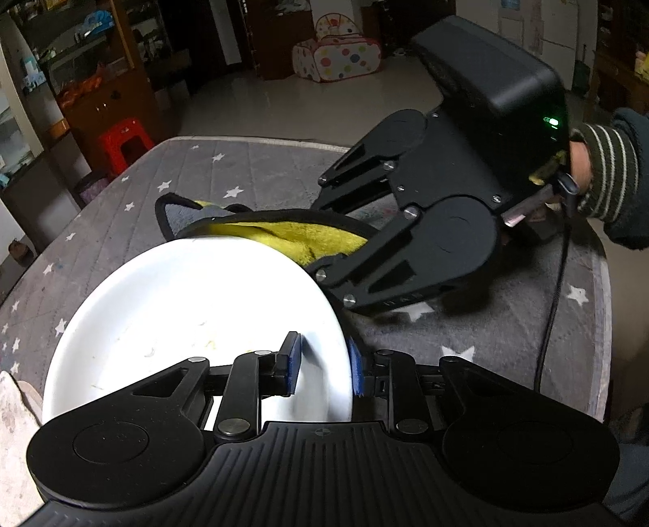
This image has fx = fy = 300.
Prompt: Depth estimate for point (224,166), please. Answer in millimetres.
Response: That's 375 mm.

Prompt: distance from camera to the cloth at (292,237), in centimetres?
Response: The camera is 18.6 cm from the cloth at (292,237).

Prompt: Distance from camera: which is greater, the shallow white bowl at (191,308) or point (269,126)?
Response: I'd go with point (269,126).

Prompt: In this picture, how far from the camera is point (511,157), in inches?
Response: Point (511,157) sits about 4.3 in away.

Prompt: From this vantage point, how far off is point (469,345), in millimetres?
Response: It's roughly 173 mm from the lens.

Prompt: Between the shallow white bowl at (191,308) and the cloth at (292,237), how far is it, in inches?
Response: Just about 3.6 in.

